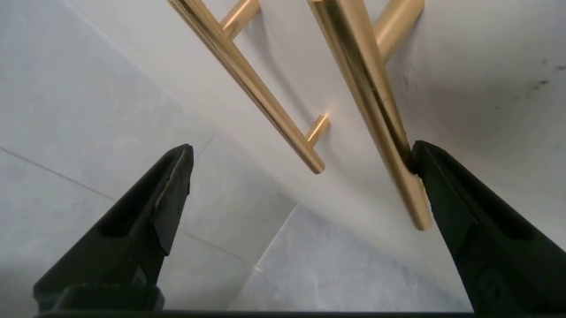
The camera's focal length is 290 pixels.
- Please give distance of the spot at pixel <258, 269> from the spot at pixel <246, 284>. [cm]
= 6.8
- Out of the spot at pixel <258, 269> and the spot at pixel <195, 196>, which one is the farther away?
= spot at pixel <258, 269>
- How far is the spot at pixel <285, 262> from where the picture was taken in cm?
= 104.9
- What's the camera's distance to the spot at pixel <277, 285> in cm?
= 103.0
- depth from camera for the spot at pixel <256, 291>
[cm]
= 104.6
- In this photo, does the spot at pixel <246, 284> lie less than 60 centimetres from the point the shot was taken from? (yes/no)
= No
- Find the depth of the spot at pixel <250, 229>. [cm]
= 96.6
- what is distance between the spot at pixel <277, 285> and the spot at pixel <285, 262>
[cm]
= 8.2
